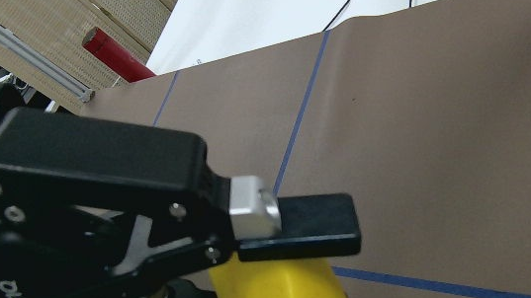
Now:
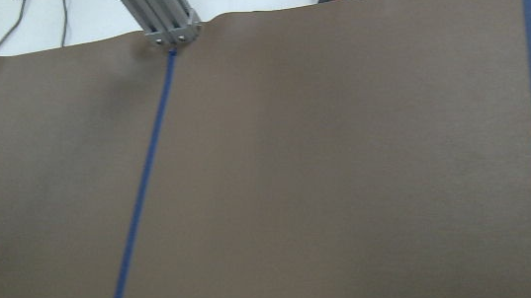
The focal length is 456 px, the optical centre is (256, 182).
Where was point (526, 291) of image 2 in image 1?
out of view
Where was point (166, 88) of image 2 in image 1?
out of view
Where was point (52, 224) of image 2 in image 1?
[487, 172]
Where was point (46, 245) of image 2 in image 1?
[484, 194]
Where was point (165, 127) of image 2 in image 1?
out of view
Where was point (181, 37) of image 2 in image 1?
out of view
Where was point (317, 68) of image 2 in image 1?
out of view
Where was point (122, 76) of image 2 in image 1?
out of view
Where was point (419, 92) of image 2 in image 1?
out of view
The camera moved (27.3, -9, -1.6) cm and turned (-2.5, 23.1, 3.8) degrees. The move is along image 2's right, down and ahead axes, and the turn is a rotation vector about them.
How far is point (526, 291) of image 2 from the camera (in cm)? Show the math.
Same point in image 1: out of view, so can't triangulate
Estimated depth ≈ 35.6 cm
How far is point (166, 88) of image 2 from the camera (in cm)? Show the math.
Same point in image 1: out of view, so can't triangulate
Estimated depth ≈ 56.4 cm
